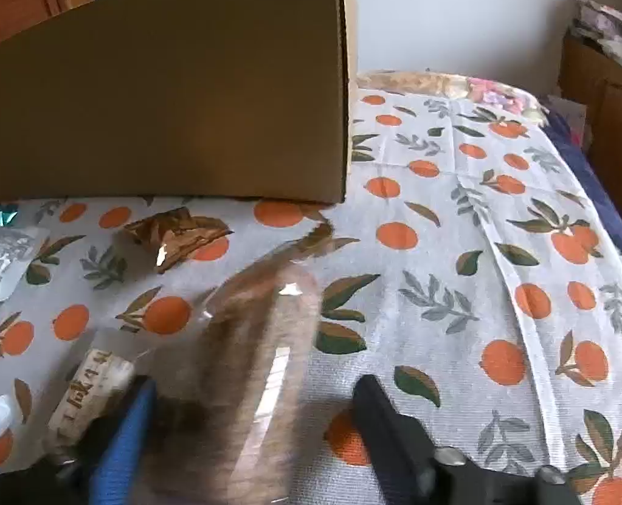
- What's the depth of the orange-print tablecloth seen at (477, 261) in this frame? In cm, please. Round it. Digits only.
= 17
- Is the distance from the camera to the point at (33, 262) greater than the distance to the point at (561, 404)?
= Yes.
- Nearer to camera: the point at (457, 381), or the point at (221, 204)?
= point at (457, 381)
- Looking at this photo, what's the depth of the point at (129, 334)? In cm, please. Round it. Digits only.
= 14
- What is the depth value of the point at (472, 7)? In cm, please. Round it. Digits only.
= 145
